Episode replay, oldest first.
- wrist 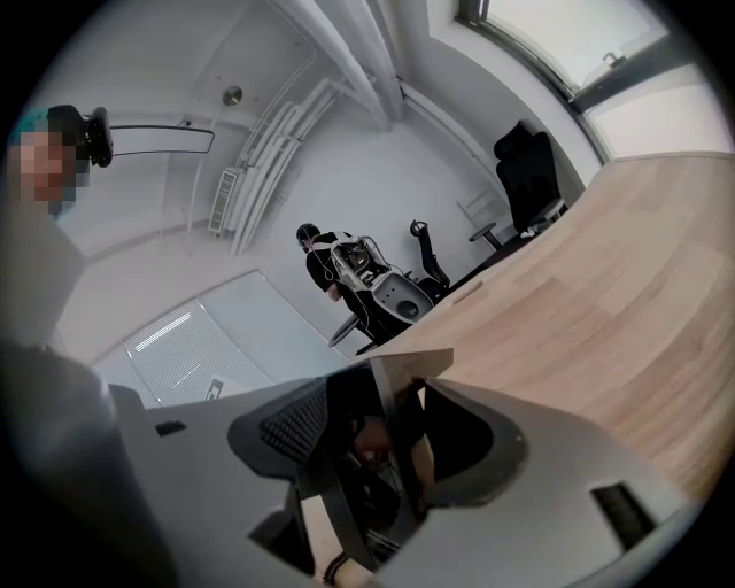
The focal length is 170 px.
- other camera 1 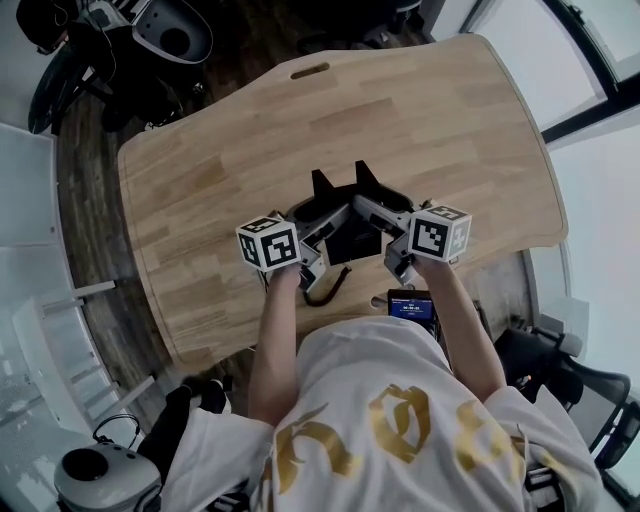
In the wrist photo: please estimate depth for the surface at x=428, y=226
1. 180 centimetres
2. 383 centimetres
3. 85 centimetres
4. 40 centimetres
1
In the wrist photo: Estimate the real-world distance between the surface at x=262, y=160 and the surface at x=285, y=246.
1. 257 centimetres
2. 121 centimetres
2
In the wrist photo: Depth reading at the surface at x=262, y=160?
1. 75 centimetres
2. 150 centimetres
2
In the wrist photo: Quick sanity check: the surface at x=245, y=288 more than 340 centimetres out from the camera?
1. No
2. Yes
1
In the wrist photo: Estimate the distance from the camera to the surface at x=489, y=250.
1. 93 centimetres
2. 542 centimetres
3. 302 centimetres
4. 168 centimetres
4
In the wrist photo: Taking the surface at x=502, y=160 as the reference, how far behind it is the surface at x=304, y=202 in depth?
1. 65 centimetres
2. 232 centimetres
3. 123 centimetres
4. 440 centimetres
3
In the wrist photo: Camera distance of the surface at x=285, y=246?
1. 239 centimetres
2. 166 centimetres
1
